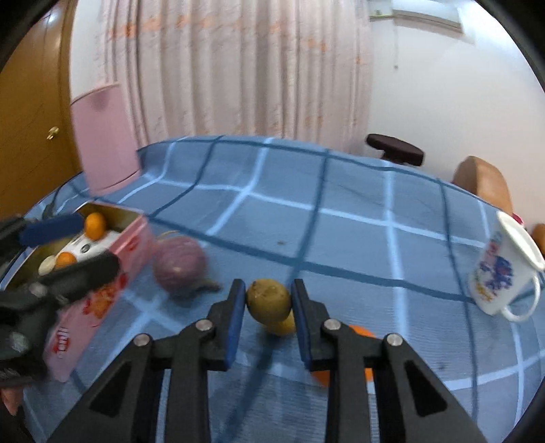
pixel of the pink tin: <102, 300>
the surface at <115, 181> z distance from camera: 336 mm
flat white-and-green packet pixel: not in view
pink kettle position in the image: pink kettle not found
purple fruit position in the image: <179, 268>
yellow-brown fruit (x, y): <268, 300>
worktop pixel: <340, 211>
